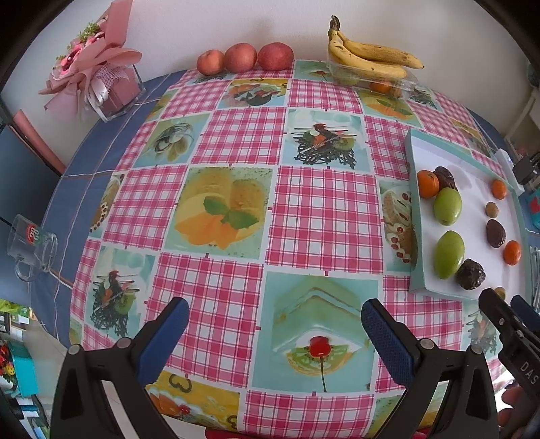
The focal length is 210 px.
Prompt: Depth comparison between pixel [221, 261] and pixel [275, 159]: which is farther?
1) pixel [221, 261] 2) pixel [275, 159]
Response: 2) pixel [275, 159]

Prompt: depth of the tabletop at [235, 145]
1) 5.1 in 2) 7.2 in 3) 10.2 in 4) 14.5 in
Response: 3) 10.2 in

Prompt: Is pixel [312, 159] set back farther from the camera than pixel [425, 94]?
1) Yes 2) No
Response: 2) No

Prompt: How far away from the viewer does pixel [280, 363] sit?
1) 10.7 in 2) 6.4 in 3) 3.8 in 4) 2.3 in
Response: 2) 6.4 in

